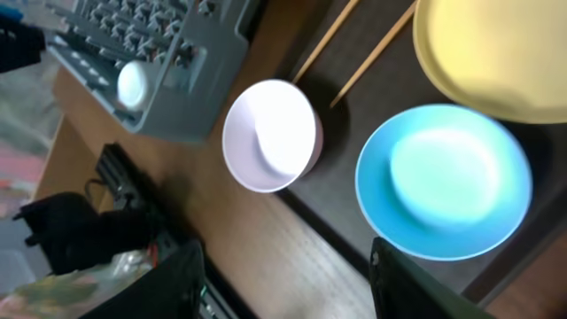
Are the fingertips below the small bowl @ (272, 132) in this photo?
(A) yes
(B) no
A
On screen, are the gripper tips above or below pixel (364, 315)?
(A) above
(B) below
A
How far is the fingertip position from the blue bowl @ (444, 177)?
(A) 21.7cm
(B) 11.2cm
A
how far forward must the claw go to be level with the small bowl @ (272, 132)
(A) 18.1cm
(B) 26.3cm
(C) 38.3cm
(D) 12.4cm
B
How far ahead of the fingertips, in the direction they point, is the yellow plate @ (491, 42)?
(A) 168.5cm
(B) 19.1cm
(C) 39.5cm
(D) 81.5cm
B
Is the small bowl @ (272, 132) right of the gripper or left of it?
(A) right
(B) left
B
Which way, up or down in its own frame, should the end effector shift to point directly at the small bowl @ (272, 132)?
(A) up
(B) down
B
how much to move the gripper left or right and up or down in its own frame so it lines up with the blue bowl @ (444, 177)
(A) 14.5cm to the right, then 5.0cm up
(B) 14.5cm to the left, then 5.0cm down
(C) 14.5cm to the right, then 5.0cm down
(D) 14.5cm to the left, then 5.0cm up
C
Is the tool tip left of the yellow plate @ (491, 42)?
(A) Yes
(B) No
A
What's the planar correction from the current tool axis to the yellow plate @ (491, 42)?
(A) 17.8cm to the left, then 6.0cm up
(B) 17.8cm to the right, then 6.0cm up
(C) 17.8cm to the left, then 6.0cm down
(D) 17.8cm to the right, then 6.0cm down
B
